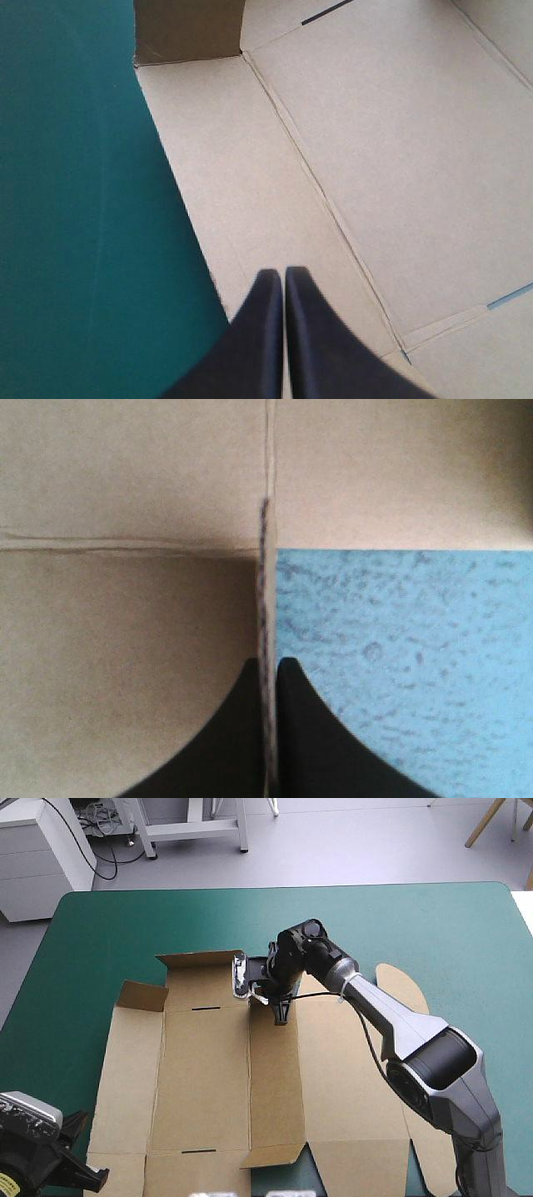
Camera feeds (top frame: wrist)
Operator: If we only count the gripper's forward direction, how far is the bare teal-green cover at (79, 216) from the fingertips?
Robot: About 23.8 cm
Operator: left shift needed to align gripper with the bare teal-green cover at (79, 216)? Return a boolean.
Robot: True
